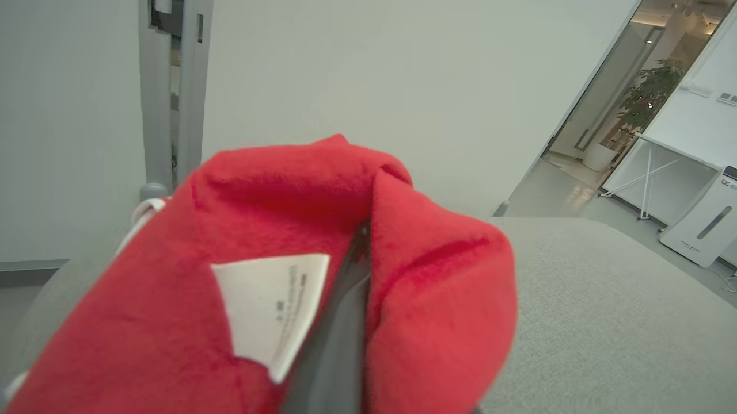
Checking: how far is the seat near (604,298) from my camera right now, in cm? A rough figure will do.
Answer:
about 35 cm
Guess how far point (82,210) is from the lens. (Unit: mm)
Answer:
about 436 mm
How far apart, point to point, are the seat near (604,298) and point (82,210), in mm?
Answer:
about 778 mm
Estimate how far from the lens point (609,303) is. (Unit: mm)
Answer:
about 347 mm
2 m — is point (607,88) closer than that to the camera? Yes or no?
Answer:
no
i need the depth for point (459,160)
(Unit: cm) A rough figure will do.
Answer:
about 78 cm
